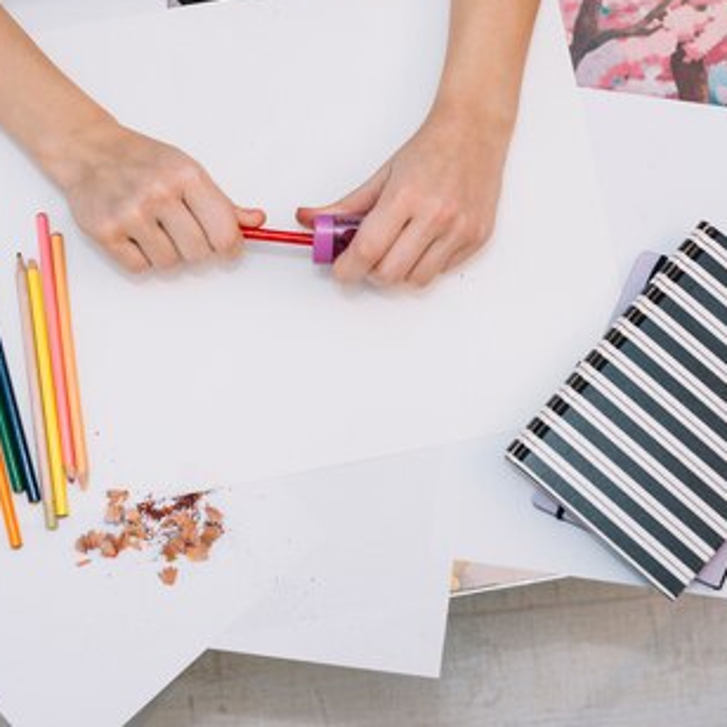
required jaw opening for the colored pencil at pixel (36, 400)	0.6 cm.
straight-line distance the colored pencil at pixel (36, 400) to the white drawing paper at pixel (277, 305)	16.3 cm.
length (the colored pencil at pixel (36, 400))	17.3 cm.
